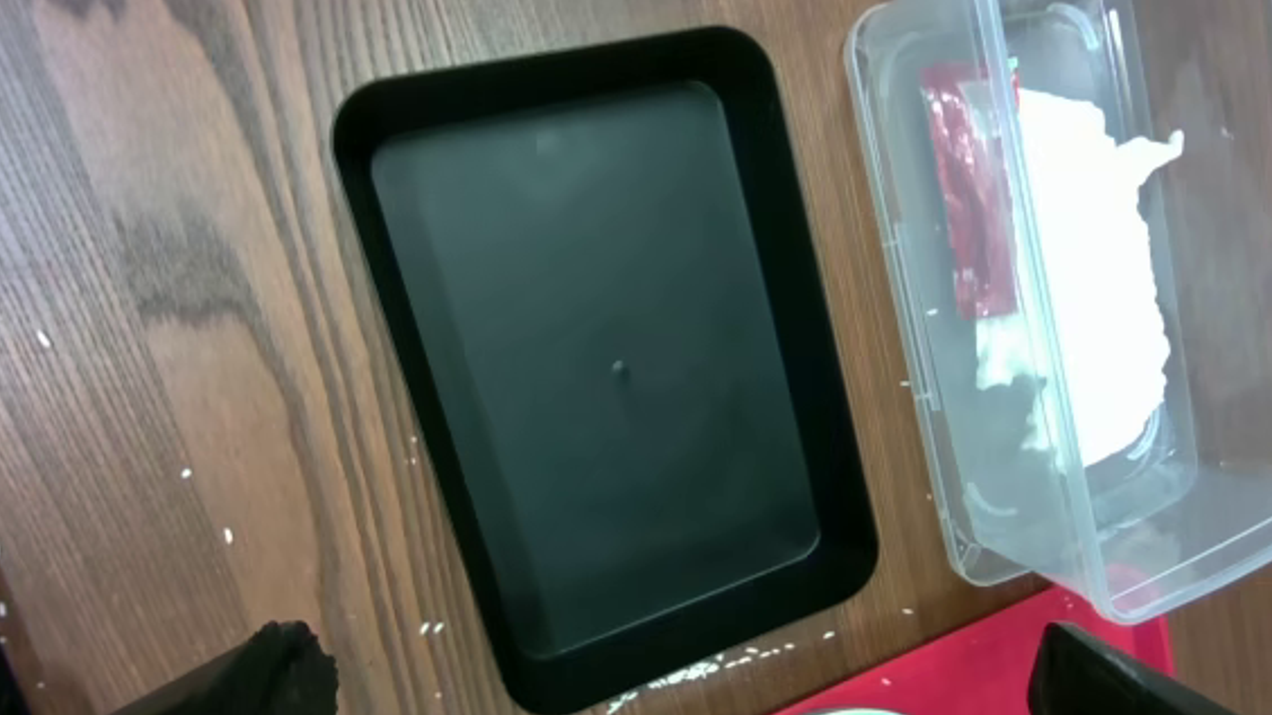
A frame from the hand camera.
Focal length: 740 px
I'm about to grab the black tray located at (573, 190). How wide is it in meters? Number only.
0.195

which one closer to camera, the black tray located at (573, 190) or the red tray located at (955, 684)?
black tray

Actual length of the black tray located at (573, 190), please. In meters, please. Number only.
0.284

